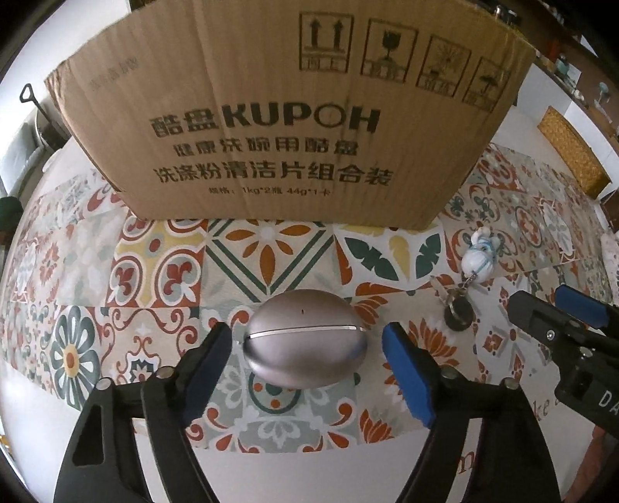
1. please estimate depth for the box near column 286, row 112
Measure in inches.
I'd say 3.3 inches.
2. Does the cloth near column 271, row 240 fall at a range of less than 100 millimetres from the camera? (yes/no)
no
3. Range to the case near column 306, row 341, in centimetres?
Looks like 10.7 centimetres.
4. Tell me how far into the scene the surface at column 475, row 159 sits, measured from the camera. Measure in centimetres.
Depth: 9.2 centimetres.
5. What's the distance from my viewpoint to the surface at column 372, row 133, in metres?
About 0.091 metres from the camera.
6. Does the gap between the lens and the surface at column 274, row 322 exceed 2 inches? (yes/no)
yes
